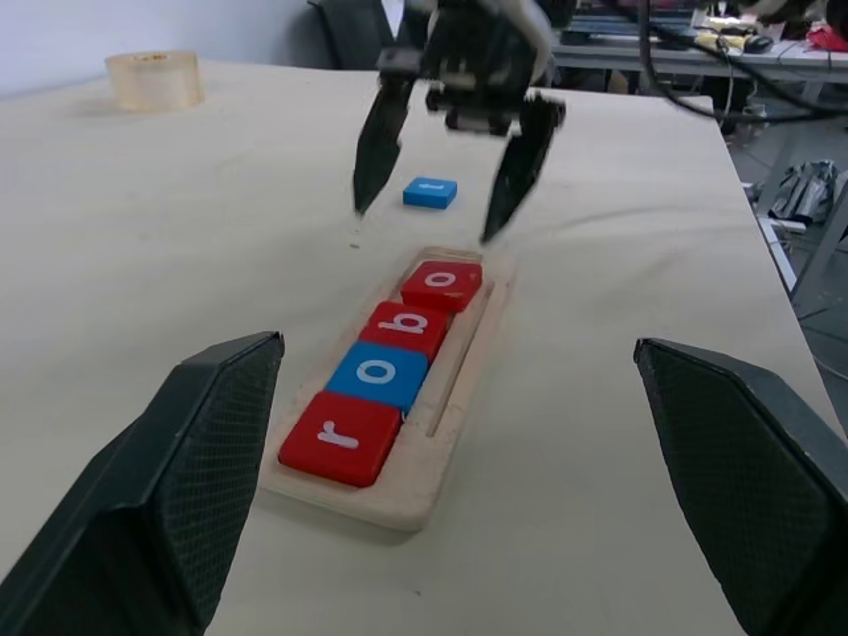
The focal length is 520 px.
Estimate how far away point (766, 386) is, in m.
0.073
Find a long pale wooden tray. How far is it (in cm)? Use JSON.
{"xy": [399, 502], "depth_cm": 16.4}
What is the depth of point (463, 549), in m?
0.159
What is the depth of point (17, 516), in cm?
16.8
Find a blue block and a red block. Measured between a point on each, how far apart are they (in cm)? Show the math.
Blue block: at (380, 374), depth ≈ 20.3 cm
Red block: at (339, 440), depth ≈ 17.6 cm
Gap across the image ≈ 2.3 cm
Depth gap = 20.3 − 17.6 = 2.7 cm
Distance = √(gap across the image² + depth gap²) = √(2.3² + 2.7²) = 3.5 cm
